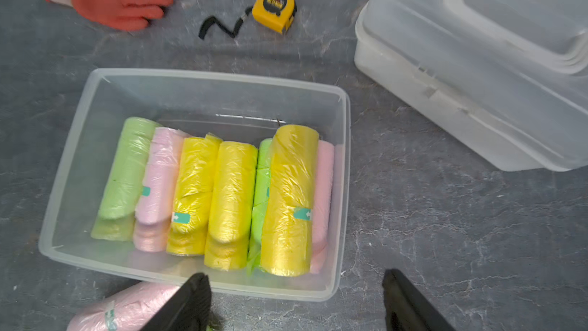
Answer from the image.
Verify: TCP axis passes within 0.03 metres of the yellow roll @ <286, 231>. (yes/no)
no
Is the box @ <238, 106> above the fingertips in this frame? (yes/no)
Yes.
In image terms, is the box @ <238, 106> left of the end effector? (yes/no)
yes
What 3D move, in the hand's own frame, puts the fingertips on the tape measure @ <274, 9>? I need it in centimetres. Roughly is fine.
Move 3 centimetres left, 11 centimetres up and 35 centimetres forward.
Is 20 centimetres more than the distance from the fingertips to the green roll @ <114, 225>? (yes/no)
no
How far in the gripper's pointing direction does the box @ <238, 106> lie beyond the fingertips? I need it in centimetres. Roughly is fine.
Estimated 26 centimetres.
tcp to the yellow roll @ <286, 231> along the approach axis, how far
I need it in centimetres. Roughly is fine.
11 centimetres.
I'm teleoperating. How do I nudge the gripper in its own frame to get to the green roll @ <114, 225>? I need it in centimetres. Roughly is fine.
The fingertips will meet the green roll @ <114, 225> after a gripper-frame move of 21 centimetres left, 11 centimetres down and 15 centimetres forward.
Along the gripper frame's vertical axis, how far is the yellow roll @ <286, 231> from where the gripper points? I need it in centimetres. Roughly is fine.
For the arm to point straight at the yellow roll @ <286, 231>, its up/down shift in the tool frame is 7 centimetres down.
